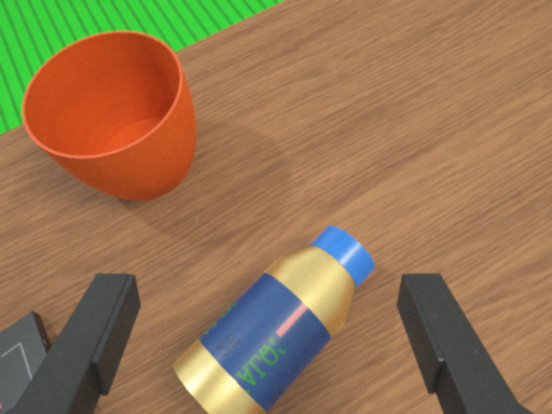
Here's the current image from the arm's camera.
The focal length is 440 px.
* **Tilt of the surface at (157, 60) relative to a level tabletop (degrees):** 87
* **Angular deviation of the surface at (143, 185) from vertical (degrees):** 11
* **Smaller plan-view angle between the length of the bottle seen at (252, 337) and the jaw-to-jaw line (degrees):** 46
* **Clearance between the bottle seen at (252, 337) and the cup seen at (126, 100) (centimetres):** 7.4
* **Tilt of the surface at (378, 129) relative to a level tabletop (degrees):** 0
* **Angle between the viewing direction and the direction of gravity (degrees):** 27
